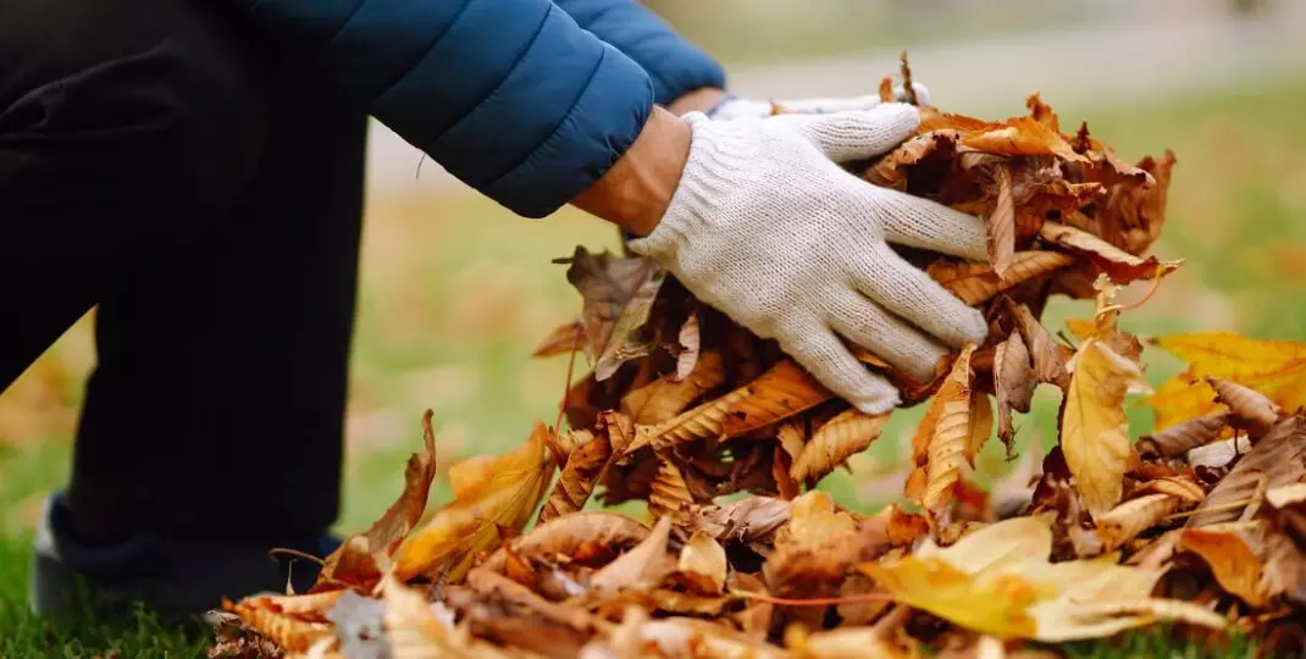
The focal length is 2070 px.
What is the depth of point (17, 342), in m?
1.258
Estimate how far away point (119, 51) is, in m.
1.213
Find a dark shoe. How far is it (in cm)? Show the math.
Position in the image: (155, 570)
Opposite edges: (33, 570), (338, 544)
Size in pixels = sqrt((338 - 33)**2 + (570 - 544)**2) = 306 px
Physical size ~ 22.1 cm
Depth = focal length * physical size / size in pixels = 2070 * 22.1 / 306 = 149.5 cm
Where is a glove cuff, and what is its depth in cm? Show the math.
Position in the image: (697, 186)
Opposite edges: (656, 260), (732, 123)
Size in pixels = sqrt((732 - 656)**2 + (260 - 123)**2) = 157 px
Physical size ~ 9.6 cm
Depth = focal length * physical size / size in pixels = 2070 * 9.6 / 157 = 126.6 cm
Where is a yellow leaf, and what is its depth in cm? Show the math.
Position in the image: (1028, 587)
Opposite edges: (861, 566), (1221, 621)
Size in pixels = sqrt((1221 - 861)**2 + (621 - 566)**2) = 364 px
Physical size ~ 19.3 cm
Depth = focal length * physical size / size in pixels = 2070 * 19.3 / 364 = 109.8 cm
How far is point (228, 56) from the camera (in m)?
1.258
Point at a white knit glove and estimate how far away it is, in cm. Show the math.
Position in the image: (817, 244)
Opposite edges: (691, 153), (957, 345)
Size in pixels = sqrt((957 - 691)**2 + (345 - 153)**2) = 328 px
Physical size ~ 20.2 cm
Depth = focal length * physical size / size in pixels = 2070 * 20.2 / 328 = 127.5 cm
